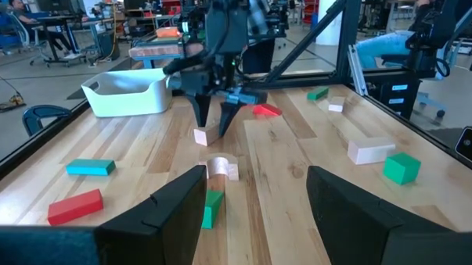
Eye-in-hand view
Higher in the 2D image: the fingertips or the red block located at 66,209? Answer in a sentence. The fingertips are higher in the 2D image.
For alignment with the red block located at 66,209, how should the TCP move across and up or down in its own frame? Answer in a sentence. Pointing the fingers straight at the red block located at 66,209 calls for a shift of 23.0 cm to the left and 14.5 cm down.
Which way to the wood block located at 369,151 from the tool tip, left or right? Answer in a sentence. Relative to the gripper, the wood block located at 369,151 is on the right.
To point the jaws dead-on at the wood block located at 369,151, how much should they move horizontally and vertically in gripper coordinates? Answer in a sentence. To line the gripper up with the wood block located at 369,151 in its own frame, it should move 19.2 cm to the right and 10.2 cm down.
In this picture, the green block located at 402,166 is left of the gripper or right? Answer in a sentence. To center on the green block located at 402,166, the arm must translate right.
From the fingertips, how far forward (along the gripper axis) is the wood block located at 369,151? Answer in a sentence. The forward offset of the wood block located at 369,151 from the gripper's fingertips along the approach axis is 26.1 cm.
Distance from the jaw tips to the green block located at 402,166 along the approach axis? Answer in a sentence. Depth-wise, along the approach, the green block located at 402,166 lies in front of the fingers by 21.0 cm.
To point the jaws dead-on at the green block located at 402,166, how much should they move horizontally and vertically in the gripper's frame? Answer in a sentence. In gripper coordinates, pointing the fingers straight at the green block located at 402,166 calls for a shift of 21.2 cm to the right and 10.2 cm down.
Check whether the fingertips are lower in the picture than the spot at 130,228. No.
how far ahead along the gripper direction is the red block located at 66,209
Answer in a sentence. Depth-wise, along the approach, the red block located at 66,209 lies in front of the fingers by 17.1 cm.
